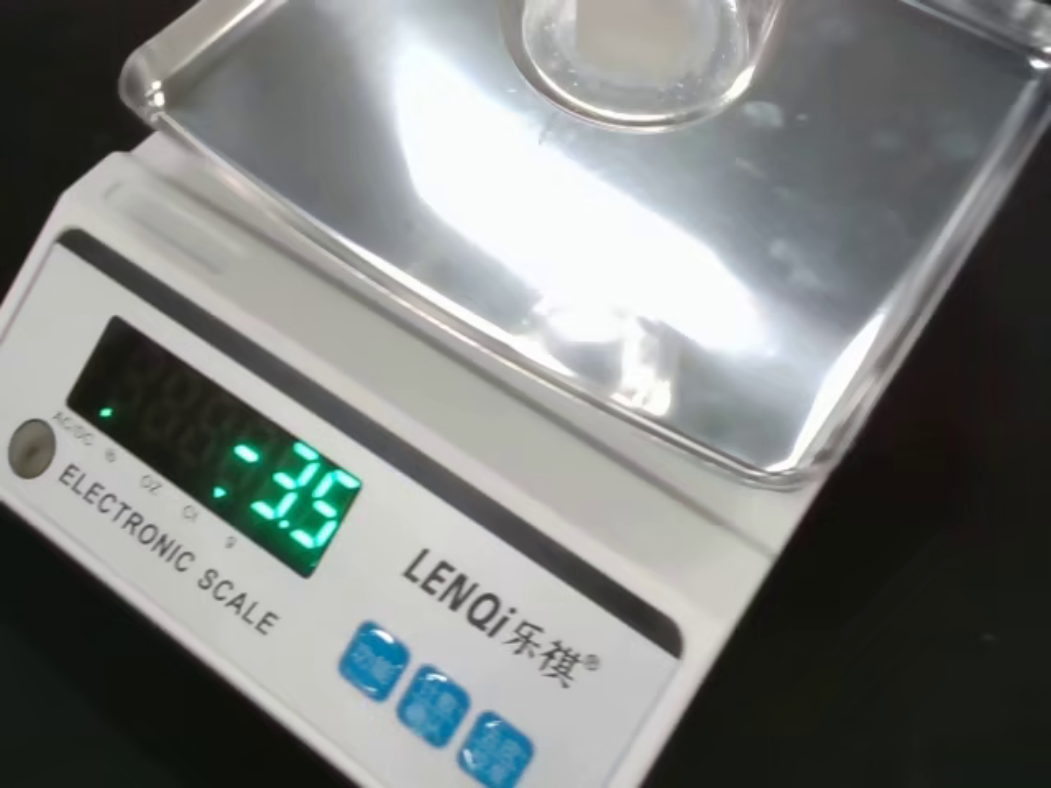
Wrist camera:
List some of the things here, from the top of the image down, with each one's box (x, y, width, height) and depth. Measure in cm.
white electronic scale: [0, 0, 1051, 788], 22.7 cm
clear glass dish: [504, 0, 276, 128], 25.3 cm

